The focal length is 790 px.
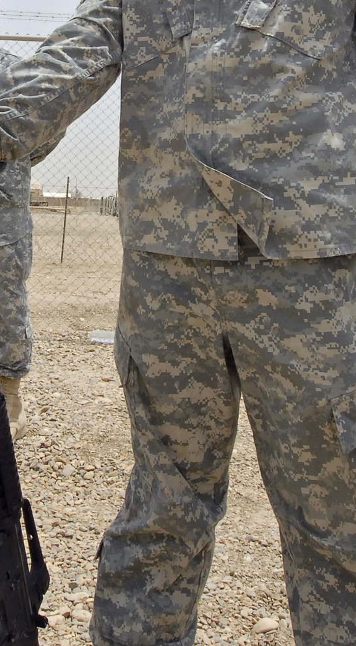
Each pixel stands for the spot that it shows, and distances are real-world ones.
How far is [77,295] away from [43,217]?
636 inches

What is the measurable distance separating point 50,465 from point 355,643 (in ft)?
7.65

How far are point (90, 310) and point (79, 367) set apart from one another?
3.02 m

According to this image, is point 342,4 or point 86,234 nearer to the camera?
point 342,4

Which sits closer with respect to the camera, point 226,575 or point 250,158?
point 250,158

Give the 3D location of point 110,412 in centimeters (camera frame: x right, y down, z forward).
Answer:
(-36, 48, 436)

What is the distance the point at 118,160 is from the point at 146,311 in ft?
1.03

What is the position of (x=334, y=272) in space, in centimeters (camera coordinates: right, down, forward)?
(28, -9, 141)

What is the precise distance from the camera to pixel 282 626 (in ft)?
7.87

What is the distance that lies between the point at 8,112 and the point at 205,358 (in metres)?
0.58

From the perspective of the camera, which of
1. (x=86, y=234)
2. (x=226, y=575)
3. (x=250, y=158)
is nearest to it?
(x=250, y=158)

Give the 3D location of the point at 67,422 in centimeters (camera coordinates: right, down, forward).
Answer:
(-57, 51, 417)

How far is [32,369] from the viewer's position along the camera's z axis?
527 cm

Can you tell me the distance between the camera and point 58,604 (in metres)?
2.50

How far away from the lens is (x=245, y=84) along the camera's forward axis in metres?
1.40

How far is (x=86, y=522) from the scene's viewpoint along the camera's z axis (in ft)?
10.1

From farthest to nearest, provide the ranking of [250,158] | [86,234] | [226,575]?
1. [86,234]
2. [226,575]
3. [250,158]

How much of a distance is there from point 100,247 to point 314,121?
585 inches

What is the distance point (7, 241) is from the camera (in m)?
3.93

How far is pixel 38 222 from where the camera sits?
76.7ft

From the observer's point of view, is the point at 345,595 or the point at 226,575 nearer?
the point at 345,595

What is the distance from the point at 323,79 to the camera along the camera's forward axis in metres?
1.41

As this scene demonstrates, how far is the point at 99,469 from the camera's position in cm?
360
